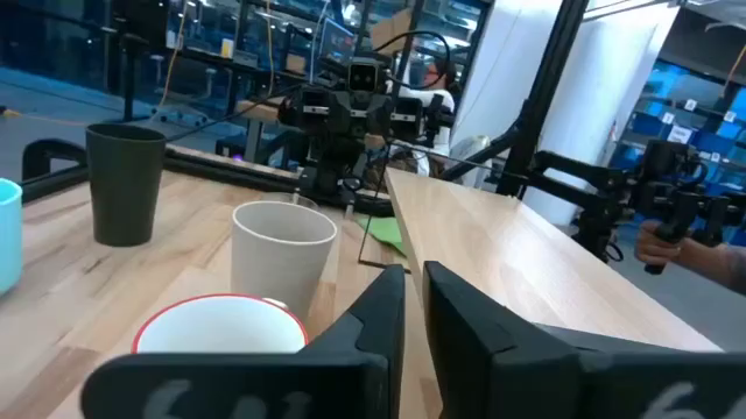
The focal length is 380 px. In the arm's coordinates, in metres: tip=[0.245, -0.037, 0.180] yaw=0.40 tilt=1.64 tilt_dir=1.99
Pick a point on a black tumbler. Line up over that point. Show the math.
Black tumbler: at (125, 147)
Going straight down, the gripper lands: below the image
Error right in the image ~ -0.270 m
Error up in the image ~ 0.301 m
Image right, in the arm's axes = (cos(yaw), sin(yaw)) = (cos(0.40), sin(0.40)) = (0.921, 0.389)
Image up, in the arm's axes = (-sin(yaw), cos(yaw)) = (-0.389, 0.921)
Move = error right * image right + error up * image up = -0.270 * (0.921, 0.389) + 0.301 * (-0.389, 0.921) = (-0.366, 0.172) m
New position = tip + move = (0.245, -0.037) + (-0.366, 0.172) = (-0.121, 0.135) m
Length of the move = sqrt((-0.366)**2 + 0.172**2) = 0.404 m
Lined up already (within 0.02 m)? 0.404 >= 0.02, so no
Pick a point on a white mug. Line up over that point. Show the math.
White mug: at (218, 324)
Going straight down, the gripper lands: below the image
Error right in the image ~ -0.075 m
Error up in the image ~ 0.079 m
Image right, in the arm's axes = (cos(yaw), sin(yaw)) = (cos(0.40), sin(0.40)) = (0.921, 0.389)
Image up, in the arm's axes = (-sin(yaw), cos(yaw)) = (-0.389, 0.921)
Move = error right * image right + error up * image up = -0.075 * (0.921, 0.389) + 0.079 * (-0.389, 0.921) = (-0.100, 0.044) m
New position = tip + move = (0.245, -0.037) + (-0.100, 0.044) = (0.145, 0.007) m
Length of the move = sqrt((-0.100)**2 + 0.044**2) = 0.109 m
Lined up already (within 0.02 m)? 0.109 >= 0.02, so no
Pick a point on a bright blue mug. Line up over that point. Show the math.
Bright blue mug: at (12, 220)
Going straight down, the gripper lands: below the image
Error right in the image ~ -0.288 m
Error up in the image ~ 0.194 m
Image right, in the arm's axes = (cos(yaw), sin(yaw)) = (cos(0.40), sin(0.40)) = (0.921, 0.389)
Image up, in the arm's axes = (-sin(yaw), cos(yaw)) = (-0.389, 0.921)
Move = error right * image right + error up * image up = -0.288 * (0.921, 0.389) + 0.194 * (-0.389, 0.921) = (-0.341, 0.067) m
New position = tip + move = (0.245, -0.037) + (-0.341, 0.067) = (-0.096, 0.030) m
Length of the move = sqrt((-0.341)**2 + 0.067**2) = 0.348 m
Lined up already (within 0.02 m)? 0.348 >= 0.02, so no
